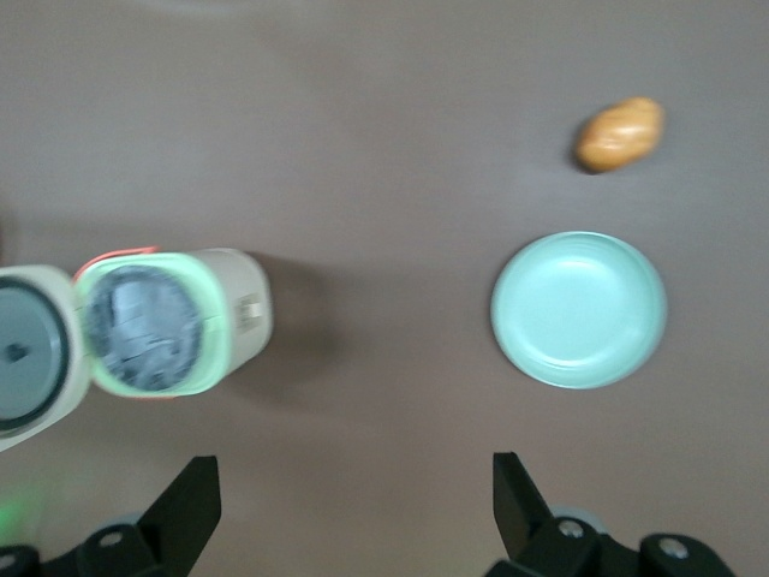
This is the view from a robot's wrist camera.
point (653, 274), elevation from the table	1.9 cm
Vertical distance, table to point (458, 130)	0.0 cm
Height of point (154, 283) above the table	17.9 cm
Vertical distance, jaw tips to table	47.4 cm
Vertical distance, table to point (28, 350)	22.9 cm
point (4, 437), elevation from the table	26.6 cm
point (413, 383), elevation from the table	0.0 cm
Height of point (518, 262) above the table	2.2 cm
